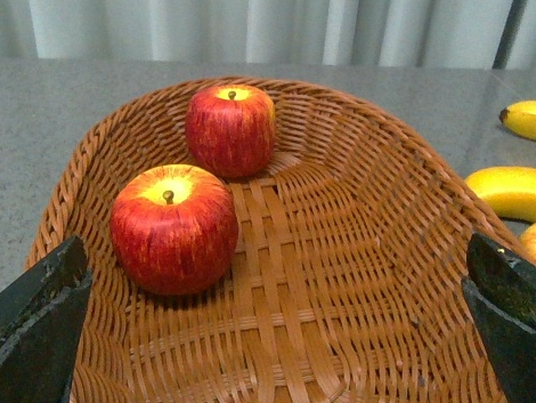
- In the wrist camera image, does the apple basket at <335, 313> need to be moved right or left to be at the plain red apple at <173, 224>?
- Left.
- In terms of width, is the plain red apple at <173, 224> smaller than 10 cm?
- Yep.
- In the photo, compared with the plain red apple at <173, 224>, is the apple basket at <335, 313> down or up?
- Down.
